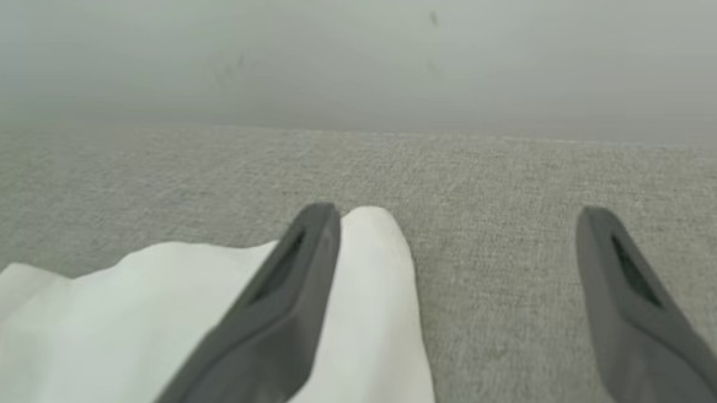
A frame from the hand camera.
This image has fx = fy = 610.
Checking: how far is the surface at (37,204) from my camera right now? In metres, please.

About 0.230 m.

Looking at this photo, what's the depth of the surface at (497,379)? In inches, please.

Looks like 4.9 in.

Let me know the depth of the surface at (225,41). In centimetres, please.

About 53.4 cm.

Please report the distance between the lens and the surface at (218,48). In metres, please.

Estimated at 0.544 m.

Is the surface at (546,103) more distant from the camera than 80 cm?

No.

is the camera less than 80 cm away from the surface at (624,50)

Yes.

